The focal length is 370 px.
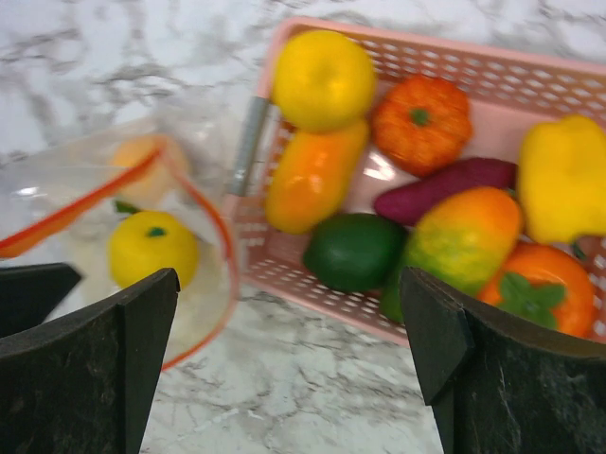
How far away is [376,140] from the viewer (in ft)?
1.002

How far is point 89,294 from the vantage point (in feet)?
1.467

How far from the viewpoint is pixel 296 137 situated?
0.314 meters

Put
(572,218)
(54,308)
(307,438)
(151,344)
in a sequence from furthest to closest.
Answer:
(307,438)
(572,218)
(54,308)
(151,344)

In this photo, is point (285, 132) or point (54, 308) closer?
point (54, 308)

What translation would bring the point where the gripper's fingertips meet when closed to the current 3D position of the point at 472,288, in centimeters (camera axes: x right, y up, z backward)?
(11.9, -2.1, -9.8)

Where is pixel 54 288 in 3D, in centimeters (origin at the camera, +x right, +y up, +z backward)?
(-15.1, -3.6, -22.2)

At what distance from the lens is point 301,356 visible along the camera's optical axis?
379mm

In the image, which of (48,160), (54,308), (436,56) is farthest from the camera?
(48,160)

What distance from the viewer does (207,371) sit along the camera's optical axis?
0.409 meters

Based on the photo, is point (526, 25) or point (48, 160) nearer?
point (526, 25)

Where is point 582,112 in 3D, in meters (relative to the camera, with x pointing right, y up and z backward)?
(0.208, 0.088, -0.276)

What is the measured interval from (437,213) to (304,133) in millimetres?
127

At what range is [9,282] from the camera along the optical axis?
8.00 inches

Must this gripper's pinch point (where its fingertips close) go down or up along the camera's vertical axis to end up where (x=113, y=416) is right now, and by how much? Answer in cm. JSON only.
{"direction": "down", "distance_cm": 3.1}

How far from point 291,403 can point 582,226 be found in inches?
11.96

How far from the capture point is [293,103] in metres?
0.271

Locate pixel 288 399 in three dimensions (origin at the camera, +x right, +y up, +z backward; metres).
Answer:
(-0.017, -0.177, -0.385)

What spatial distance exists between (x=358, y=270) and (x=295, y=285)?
57mm

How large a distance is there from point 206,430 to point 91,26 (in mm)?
484

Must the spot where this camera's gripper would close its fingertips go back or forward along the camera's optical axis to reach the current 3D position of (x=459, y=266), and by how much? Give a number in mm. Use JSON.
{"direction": "forward", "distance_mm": 91}

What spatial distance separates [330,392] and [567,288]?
0.231 meters

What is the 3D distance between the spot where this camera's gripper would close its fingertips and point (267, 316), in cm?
25.0

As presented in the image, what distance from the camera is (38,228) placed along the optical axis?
19.1 centimetres

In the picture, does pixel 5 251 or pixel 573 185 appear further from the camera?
pixel 573 185

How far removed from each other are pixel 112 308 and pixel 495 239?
0.725ft

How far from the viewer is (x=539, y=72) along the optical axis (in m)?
0.255
